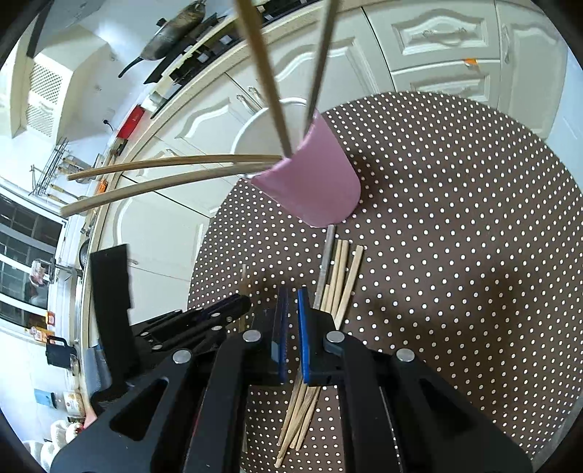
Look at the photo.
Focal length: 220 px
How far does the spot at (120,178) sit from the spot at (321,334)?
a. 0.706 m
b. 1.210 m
b
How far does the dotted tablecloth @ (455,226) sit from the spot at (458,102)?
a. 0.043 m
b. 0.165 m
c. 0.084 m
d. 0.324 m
b
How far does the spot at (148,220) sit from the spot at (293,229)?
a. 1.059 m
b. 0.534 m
a
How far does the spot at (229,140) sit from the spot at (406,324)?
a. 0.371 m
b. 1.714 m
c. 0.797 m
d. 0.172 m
c
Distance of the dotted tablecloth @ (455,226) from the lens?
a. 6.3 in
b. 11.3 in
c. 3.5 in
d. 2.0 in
a
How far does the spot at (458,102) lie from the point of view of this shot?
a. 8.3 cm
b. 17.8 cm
b
